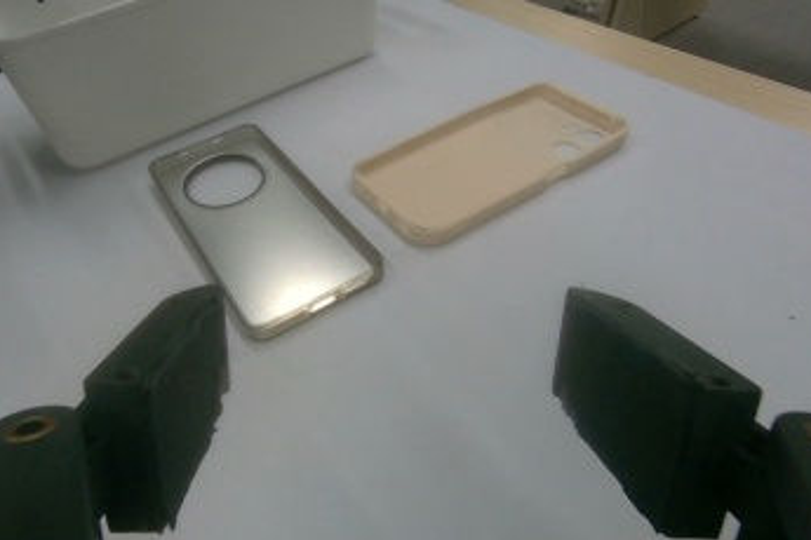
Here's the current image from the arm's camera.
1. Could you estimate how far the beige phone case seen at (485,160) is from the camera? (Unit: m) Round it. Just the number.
0.32
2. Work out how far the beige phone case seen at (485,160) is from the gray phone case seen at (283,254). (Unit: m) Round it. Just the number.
0.14
